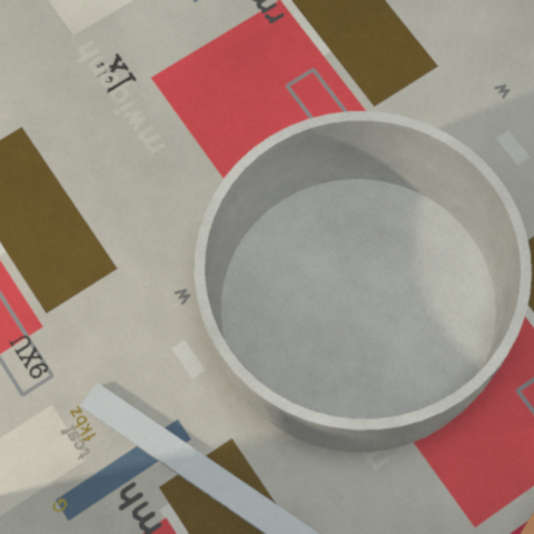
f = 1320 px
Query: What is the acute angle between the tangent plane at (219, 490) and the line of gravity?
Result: Roughly 90 degrees
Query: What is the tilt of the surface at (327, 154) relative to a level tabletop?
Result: Roughly 87 degrees
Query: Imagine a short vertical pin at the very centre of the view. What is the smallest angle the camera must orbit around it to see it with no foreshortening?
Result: Roughly 71 degrees
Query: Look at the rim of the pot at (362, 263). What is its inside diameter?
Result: Roughly 13.4cm
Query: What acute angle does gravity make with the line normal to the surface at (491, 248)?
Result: Roughly 86 degrees
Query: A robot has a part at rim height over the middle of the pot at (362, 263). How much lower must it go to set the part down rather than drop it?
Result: Roughly 6.0cm
